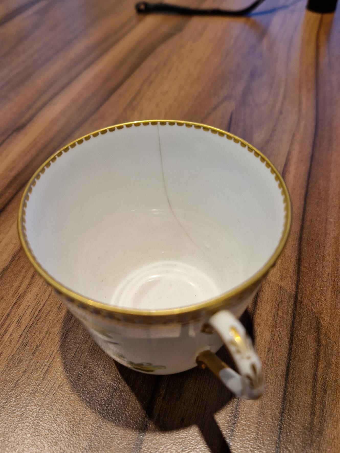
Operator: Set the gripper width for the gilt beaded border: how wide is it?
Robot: About 8.3cm
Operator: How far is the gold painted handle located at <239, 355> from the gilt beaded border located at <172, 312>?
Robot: About 2.3cm
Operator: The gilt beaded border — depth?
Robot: About 15.5cm
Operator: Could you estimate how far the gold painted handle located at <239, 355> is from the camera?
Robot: About 15.1cm
